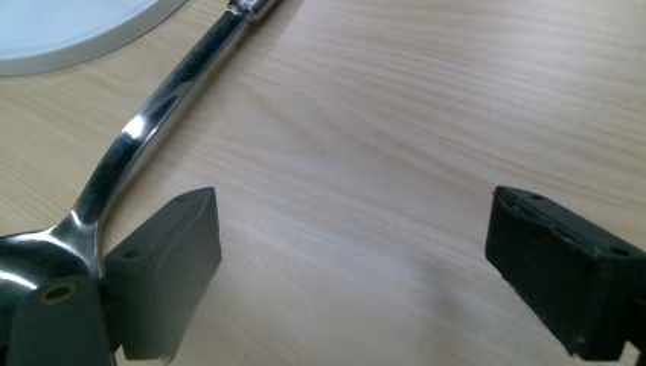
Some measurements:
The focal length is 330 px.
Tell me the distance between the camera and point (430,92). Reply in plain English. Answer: In this image, the depth of point (430,92) is roughly 168 millimeters.
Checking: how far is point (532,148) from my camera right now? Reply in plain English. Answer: The camera's distance to point (532,148) comes out to 148 millimeters.
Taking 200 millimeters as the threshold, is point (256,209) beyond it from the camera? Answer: No
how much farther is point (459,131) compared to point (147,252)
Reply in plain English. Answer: Point (459,131) is farther from the camera than point (147,252) by 91 millimeters.
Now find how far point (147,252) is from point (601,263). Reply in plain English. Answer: Going straight from point (601,263) to point (147,252) covers 87 millimeters.
